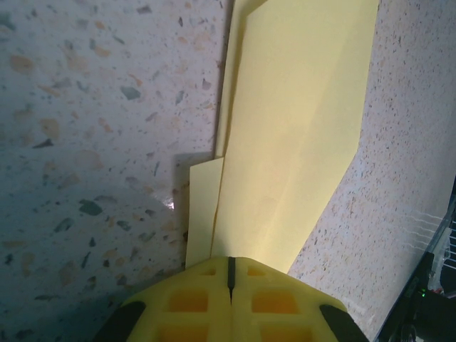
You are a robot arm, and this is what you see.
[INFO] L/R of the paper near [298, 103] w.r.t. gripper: right
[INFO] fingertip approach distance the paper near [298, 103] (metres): 0.035
